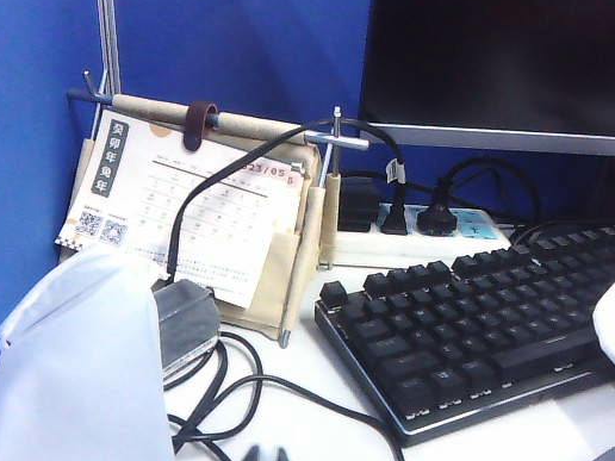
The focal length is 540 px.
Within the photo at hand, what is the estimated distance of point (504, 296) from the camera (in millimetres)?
404

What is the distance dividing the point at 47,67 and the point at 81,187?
0.092 m

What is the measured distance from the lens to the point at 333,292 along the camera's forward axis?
0.403 metres

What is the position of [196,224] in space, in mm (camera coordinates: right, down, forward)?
(-84, -4, 412)

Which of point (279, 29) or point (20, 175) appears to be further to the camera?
point (279, 29)

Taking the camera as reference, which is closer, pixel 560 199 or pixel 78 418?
pixel 78 418

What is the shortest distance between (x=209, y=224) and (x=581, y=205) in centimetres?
40.1

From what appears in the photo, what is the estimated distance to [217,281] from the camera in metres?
0.403

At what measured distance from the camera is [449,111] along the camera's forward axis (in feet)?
1.412

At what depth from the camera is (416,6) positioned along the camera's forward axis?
39.5cm

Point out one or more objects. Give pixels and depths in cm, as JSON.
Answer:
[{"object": "monitor", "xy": [525, 45], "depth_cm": 40.7}, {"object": "desk calendar", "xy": [227, 225], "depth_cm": 40.8}]

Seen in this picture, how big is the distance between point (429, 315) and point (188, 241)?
18.6 cm

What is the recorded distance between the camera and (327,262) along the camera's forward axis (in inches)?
18.81

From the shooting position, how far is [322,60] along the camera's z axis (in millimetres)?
563

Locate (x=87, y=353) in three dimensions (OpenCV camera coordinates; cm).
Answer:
(-12.2, 6.8, 30.4)

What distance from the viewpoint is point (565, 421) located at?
0.345m

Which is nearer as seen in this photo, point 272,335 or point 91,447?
point 91,447

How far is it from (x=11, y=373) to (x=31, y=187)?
0.456 feet
